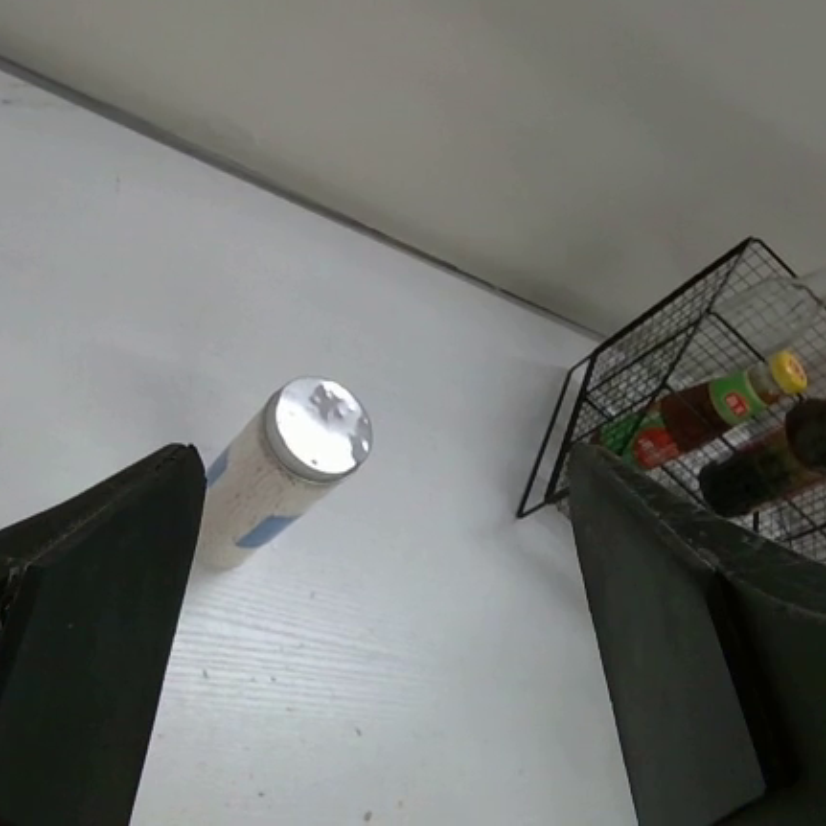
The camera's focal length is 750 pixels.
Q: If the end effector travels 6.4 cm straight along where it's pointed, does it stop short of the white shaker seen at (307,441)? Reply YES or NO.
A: YES
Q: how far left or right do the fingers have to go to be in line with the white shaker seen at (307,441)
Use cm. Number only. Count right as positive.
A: -4.5
